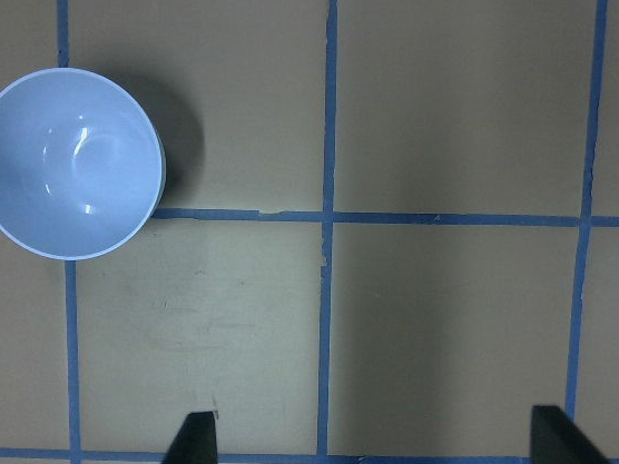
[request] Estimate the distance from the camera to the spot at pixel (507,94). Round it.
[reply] 46 cm
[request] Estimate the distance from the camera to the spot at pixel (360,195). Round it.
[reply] 48 cm
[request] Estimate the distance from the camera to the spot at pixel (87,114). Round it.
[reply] 46 cm
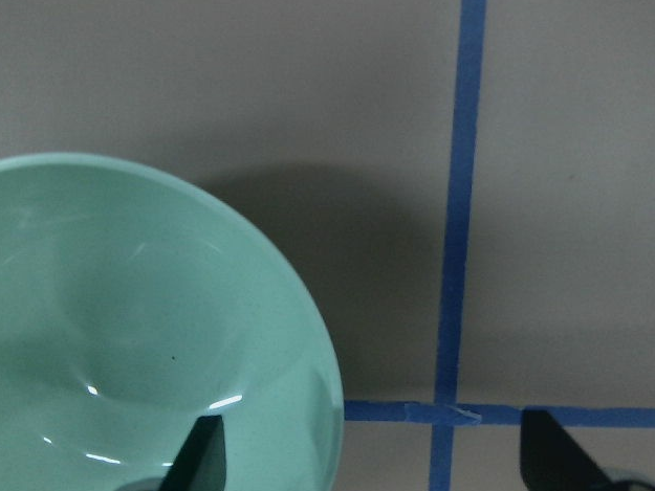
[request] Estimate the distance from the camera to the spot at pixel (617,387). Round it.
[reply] 21 cm
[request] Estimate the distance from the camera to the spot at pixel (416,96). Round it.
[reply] 19 cm
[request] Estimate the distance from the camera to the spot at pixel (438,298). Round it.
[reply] 21 cm
